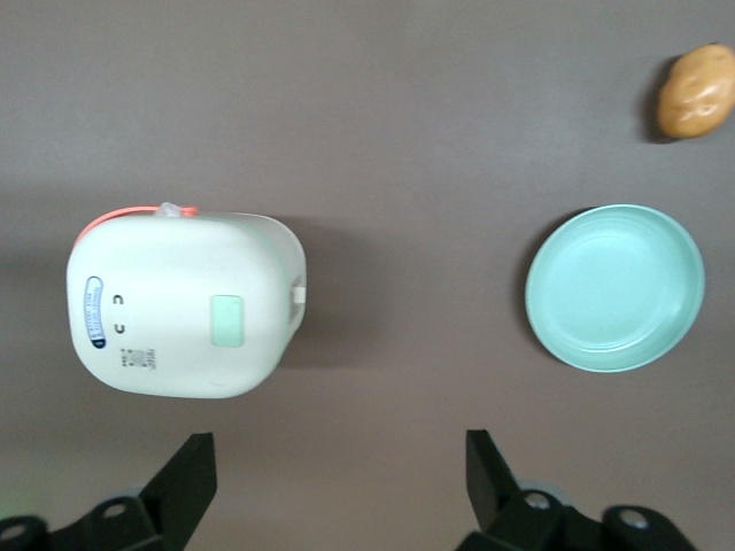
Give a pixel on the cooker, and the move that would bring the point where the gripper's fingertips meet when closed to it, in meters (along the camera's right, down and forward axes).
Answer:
(185, 305), offset (-0.146, -0.029, 0.212)

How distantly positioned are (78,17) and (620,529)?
66.9 cm

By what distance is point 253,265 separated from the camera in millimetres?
368

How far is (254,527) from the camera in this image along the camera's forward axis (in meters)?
0.619

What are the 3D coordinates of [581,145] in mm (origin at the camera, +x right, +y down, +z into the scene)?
(238, -150, 502)

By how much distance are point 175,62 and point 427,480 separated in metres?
0.609

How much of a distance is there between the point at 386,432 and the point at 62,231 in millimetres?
487

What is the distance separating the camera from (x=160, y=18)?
501 millimetres

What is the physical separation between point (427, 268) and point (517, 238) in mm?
112

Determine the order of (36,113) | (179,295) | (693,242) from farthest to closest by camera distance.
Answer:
1. (36,113)
2. (693,242)
3. (179,295)

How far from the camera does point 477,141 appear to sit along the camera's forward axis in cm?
50.8

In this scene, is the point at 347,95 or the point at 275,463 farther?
the point at 275,463

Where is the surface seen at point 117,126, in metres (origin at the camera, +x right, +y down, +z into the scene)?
(-0.306, -0.180, 0.526)

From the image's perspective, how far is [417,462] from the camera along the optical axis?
1.923 ft

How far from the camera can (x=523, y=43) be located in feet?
1.593

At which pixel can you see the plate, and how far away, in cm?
(614, 288), 51.8 cm

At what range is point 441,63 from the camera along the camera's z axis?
49.4 centimetres

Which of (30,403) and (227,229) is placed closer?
(227,229)

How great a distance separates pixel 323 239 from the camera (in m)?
0.538
